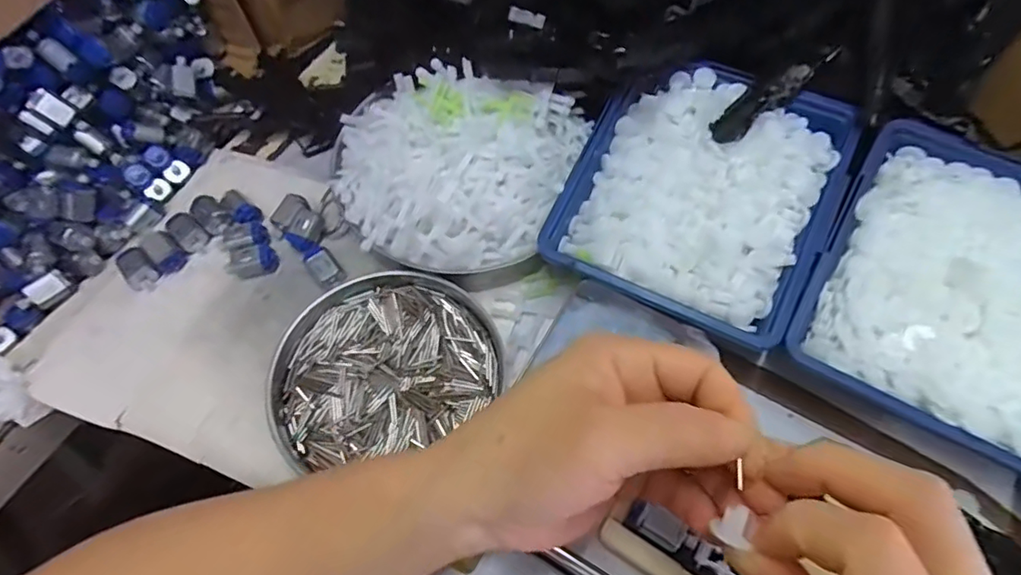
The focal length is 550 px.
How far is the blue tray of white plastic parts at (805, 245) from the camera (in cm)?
32.9
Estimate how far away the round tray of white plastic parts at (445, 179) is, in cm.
36.2
